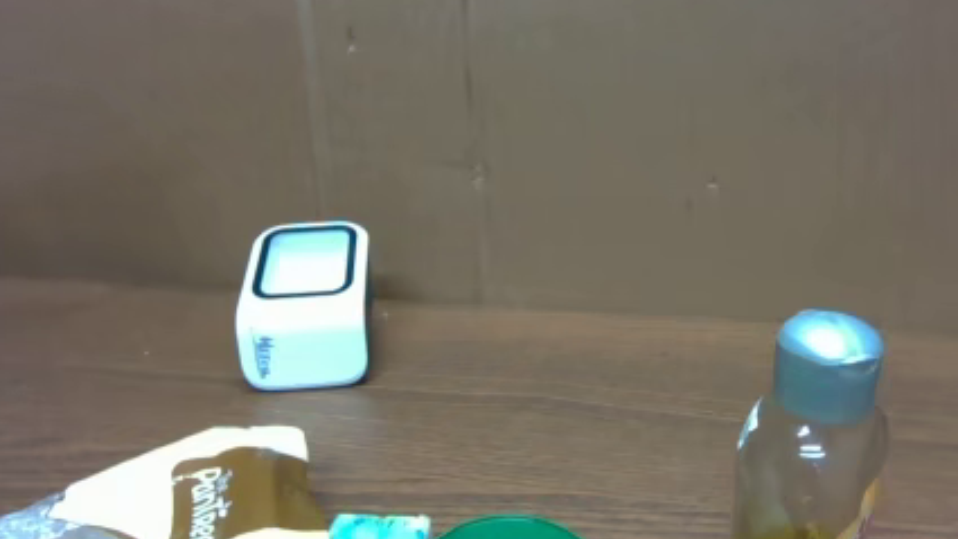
Operator: If you cropped inward from the right edge of this photo, which would be cut off first, the small oil bottle at <814, 429> or the white barcode scanner?
Robot: the small oil bottle
Operator: From which side of the photo should a sideways-moving cover start so that the white barcode scanner stays visible longer than the small oil bottle at <814, 429>, right or left?
Robot: right
